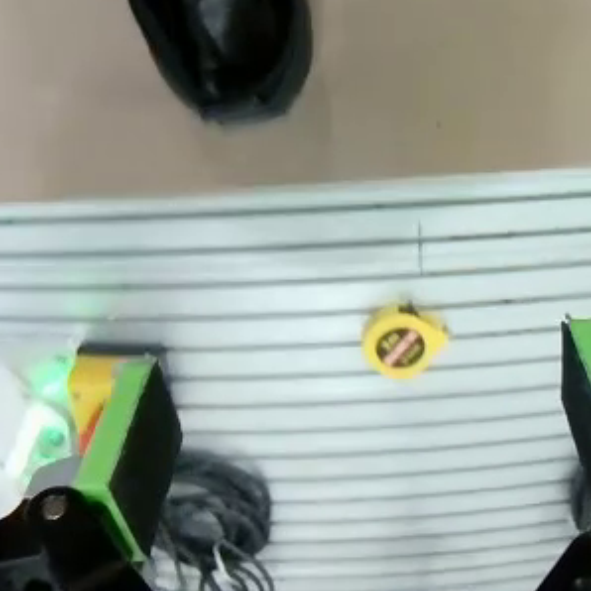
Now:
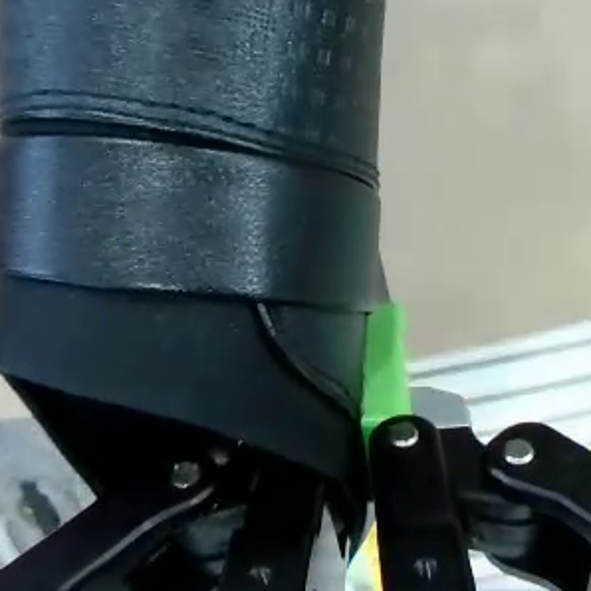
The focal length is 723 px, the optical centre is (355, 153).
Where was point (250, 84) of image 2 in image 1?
moved
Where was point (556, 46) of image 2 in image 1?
out of view
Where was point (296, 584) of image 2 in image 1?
on the gripper
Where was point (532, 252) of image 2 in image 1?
hidden
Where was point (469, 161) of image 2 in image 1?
hidden
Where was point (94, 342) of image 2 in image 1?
on the gripper
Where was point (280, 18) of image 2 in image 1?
moved
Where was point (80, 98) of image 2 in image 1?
moved
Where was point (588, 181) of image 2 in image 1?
hidden
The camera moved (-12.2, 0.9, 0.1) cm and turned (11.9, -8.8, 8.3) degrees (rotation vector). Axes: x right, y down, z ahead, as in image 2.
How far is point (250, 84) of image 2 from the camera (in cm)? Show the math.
Same point in image 1: it moved, so can't triangulate
Depth ≈ 9.8 cm
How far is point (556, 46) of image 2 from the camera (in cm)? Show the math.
Same point in image 1: out of view, so can't triangulate
Depth ≈ 36.3 cm
